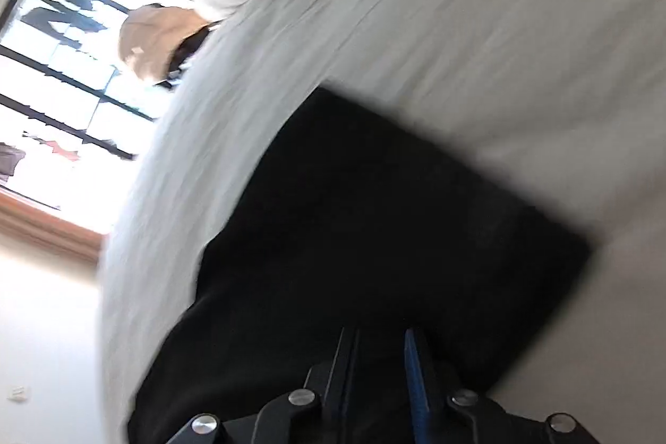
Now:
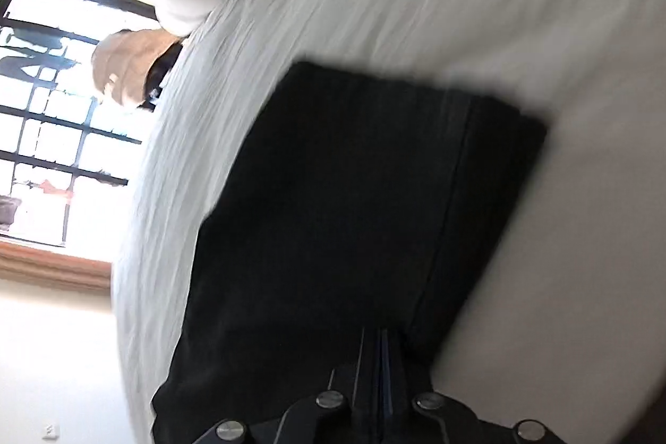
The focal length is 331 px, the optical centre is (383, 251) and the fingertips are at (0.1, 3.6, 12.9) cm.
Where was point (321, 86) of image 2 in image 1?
[345, 124]
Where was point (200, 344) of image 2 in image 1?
[188, 359]
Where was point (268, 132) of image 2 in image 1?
[282, 153]
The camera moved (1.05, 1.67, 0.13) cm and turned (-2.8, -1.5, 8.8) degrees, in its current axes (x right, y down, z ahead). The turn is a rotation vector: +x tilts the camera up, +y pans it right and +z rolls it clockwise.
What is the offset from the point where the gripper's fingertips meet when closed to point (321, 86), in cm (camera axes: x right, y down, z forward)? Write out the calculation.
Same point in image 1: (345, 124)
Lens distortion: too large to triangulate
Depth by eye ≈ 19.3 cm
Right of the camera ≈ -4.1 cm
Down from the camera ≈ -10.8 cm
Offset = (right, down, depth) - fingertips = (-4.1, -10.8, 19.3) - (0.1, 3.6, 12.9) = (-4.2, -14.4, 6.4) cm
Is that point where the fingertips would close? no
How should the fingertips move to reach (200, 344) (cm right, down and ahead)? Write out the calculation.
Same point in image 1: (188, 359)
Lens distortion: too large to triangulate
Depth by eye ≈ 21.1 cm
Right of the camera ≈ -13.6 cm
Down from the camera ≈ 6.9 cm
Offset = (right, down, depth) - fingertips = (-13.6, 6.9, 21.1) - (0.1, 3.6, 12.9) = (-13.7, 3.3, 8.2) cm
Is that point where the fingertips would close? no
